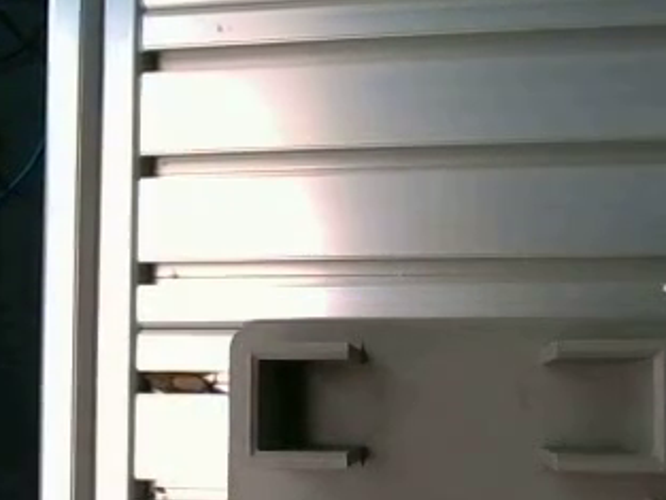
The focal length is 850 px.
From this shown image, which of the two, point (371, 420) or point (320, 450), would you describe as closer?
point (320, 450)

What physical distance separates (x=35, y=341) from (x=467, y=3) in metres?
1.031

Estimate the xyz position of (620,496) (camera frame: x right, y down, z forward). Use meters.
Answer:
(0.094, 0.080, 0.268)

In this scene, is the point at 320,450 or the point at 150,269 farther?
the point at 150,269

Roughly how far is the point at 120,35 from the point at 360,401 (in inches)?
6.38

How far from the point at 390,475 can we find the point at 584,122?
0.450 ft

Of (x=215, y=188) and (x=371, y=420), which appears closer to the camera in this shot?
(x=371, y=420)

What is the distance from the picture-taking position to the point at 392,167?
0.304 metres

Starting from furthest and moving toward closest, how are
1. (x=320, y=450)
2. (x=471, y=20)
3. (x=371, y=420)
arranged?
(x=471, y=20)
(x=371, y=420)
(x=320, y=450)

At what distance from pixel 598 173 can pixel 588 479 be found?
0.103 metres

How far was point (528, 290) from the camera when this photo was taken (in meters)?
0.289

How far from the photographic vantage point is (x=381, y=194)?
0.991 ft

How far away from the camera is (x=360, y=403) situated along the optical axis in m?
0.285

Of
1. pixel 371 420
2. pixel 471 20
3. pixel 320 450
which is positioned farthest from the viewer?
pixel 471 20

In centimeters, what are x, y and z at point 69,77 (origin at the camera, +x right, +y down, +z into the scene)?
(-9.8, -6.3, 32.1)

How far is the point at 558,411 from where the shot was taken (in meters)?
0.275

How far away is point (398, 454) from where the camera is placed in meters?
0.280

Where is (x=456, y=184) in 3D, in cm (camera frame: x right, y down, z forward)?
(4.3, -2.2, 29.9)

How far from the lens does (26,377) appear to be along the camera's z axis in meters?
1.192

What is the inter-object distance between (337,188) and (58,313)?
11.1 cm

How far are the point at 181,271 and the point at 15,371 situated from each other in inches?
38.80

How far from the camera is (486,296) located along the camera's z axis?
0.290 meters

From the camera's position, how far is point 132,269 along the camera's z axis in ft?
1.015
